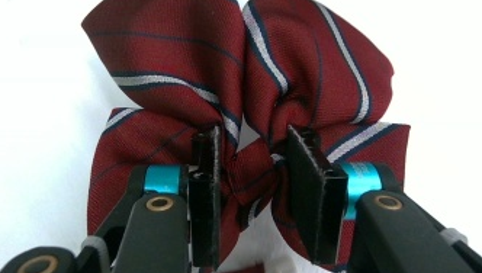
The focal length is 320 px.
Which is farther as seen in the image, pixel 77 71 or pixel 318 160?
pixel 77 71

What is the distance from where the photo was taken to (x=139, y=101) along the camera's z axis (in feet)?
0.374

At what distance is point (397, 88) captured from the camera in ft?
0.552

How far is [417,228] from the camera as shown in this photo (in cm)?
6.3

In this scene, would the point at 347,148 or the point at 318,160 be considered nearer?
the point at 318,160

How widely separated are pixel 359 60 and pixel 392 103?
0.218ft

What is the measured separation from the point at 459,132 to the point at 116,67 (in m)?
0.161

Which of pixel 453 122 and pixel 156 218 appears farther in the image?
pixel 453 122

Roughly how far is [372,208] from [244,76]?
0.060 m

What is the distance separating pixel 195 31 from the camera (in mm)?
102

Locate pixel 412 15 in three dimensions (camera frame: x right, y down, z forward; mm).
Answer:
(95, -67, 181)

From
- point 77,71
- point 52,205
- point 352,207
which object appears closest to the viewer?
point 352,207

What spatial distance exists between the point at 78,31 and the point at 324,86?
0.482 ft

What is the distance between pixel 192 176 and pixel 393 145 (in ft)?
0.239

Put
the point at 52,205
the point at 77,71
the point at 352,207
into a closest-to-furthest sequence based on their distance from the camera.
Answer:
the point at 352,207 → the point at 52,205 → the point at 77,71

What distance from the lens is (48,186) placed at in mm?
151

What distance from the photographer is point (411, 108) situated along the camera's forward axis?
16.5 centimetres

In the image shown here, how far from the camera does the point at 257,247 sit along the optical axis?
149 millimetres

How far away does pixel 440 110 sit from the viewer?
0.165 m

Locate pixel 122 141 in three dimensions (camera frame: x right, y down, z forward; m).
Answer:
(-0.042, 0.002, 0.110)

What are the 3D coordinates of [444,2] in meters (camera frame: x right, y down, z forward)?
(0.113, -0.075, 0.184)

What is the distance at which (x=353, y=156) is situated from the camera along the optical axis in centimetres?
11.0
